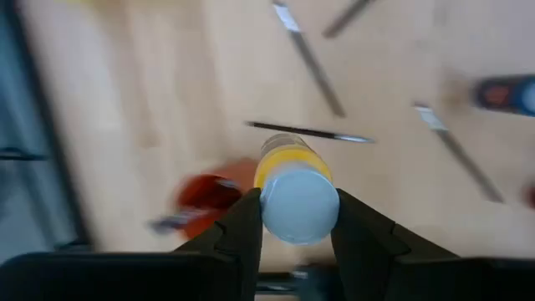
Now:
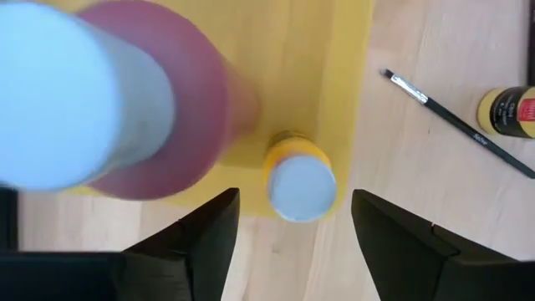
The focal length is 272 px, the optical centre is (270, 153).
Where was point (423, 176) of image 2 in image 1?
out of view
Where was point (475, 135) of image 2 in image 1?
out of view
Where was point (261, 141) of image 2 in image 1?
out of view
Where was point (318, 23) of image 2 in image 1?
out of view
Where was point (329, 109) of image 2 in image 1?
out of view
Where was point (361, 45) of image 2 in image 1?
out of view
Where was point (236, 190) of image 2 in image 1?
on the gripper
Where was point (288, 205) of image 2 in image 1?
out of view
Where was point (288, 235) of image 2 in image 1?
[189, 15]
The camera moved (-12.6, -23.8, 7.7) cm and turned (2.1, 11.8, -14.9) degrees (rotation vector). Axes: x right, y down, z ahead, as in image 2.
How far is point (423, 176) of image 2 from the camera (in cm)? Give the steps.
Same point in image 1: out of view, so can't triangulate
Depth by eye ≈ 20.6 cm
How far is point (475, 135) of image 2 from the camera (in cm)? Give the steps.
Same point in image 1: out of view, so can't triangulate
Depth by eye ≈ 19.6 cm
